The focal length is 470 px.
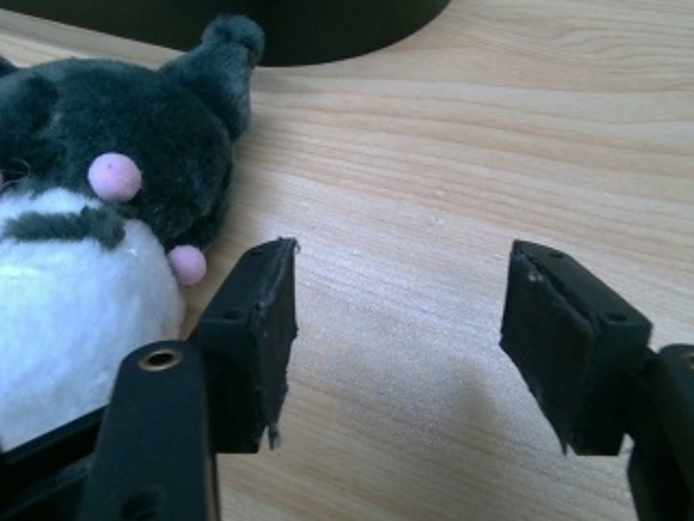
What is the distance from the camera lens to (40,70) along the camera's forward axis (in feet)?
0.38

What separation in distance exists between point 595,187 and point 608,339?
0.09m

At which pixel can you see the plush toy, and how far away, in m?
[53, 229], 0.088 m

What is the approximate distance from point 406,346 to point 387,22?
12.8cm

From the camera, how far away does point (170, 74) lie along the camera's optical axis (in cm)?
13.4

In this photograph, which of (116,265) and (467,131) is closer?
(116,265)

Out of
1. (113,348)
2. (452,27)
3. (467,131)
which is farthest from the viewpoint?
(452,27)

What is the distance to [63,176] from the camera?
0.10 metres

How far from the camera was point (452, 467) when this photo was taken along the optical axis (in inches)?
4.22

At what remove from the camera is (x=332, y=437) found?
112 mm

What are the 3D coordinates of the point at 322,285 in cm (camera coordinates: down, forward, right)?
(0.7, 13.4, -0.7)

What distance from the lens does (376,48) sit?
18.7 cm

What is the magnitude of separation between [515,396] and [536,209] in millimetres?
60

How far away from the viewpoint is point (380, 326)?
0.13m

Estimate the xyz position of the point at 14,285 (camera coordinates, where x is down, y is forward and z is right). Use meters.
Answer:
(0.004, 0.080, -0.056)

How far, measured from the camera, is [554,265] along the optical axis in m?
0.09

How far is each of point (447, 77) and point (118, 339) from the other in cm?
14.8

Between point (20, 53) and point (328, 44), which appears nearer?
point (328, 44)
